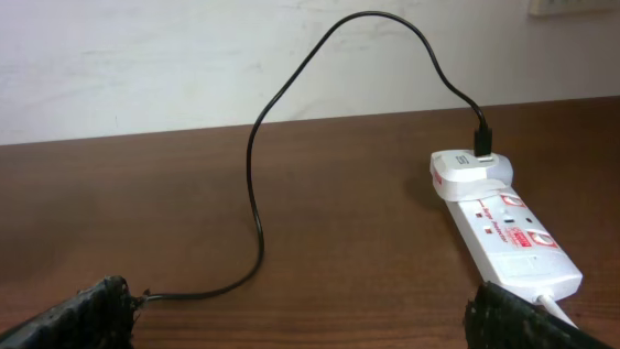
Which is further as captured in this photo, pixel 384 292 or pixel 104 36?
pixel 104 36

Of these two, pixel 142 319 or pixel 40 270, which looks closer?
pixel 142 319

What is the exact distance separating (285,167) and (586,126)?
1.439 ft

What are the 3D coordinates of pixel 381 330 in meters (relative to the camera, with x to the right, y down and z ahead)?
(0.053, 0.117, 0.270)

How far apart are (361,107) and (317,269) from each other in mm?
358

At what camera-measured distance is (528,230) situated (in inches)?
12.17

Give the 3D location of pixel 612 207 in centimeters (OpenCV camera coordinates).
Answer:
(30.7, 3.3, 36.5)

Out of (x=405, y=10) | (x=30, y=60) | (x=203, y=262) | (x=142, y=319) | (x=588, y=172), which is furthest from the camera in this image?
(x=30, y=60)

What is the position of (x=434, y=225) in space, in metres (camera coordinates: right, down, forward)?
(0.125, 0.051, 0.364)

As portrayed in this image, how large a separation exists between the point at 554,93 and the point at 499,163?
0.365 m

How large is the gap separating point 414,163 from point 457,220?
0.135m

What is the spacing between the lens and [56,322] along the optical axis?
0.222 ft

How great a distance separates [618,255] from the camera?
0.311m

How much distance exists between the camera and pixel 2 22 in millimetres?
536

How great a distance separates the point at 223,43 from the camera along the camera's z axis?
0.554 metres

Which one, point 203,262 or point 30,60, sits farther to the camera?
point 30,60

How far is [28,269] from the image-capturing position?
35.8cm

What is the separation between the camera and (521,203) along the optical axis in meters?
0.343

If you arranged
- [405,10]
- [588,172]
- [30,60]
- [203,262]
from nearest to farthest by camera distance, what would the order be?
[203,262] < [588,172] < [405,10] < [30,60]

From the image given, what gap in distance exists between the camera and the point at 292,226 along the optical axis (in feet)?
1.254

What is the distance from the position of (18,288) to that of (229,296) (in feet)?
0.692

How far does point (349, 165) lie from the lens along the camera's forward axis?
18.82 inches

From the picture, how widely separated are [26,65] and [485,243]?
27.88 inches
